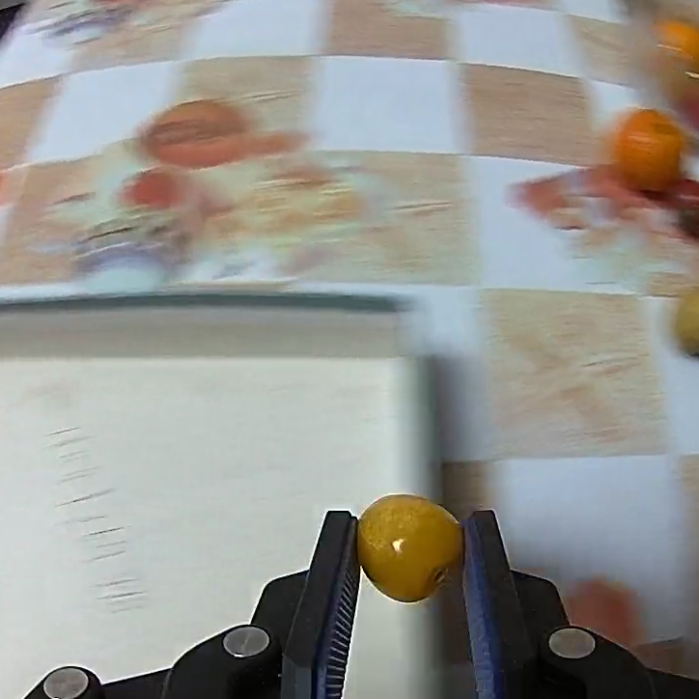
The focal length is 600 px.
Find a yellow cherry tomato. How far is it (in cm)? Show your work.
Location: (407, 537)
Edge pixels: (364, 511), (445, 576)
Apparent span = √((445 − 364)² + (576 − 511)²) = 104 px
Real span ≈ 2.1 cm
Distance = focal length × real span ÷ apparent span = 600 × 2.1 ÷ 104 = 12.1 cm
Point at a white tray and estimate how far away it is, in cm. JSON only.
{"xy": [38, 489], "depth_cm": 16.4}
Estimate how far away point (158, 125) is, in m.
0.23
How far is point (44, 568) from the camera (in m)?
0.15
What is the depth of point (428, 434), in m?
0.18
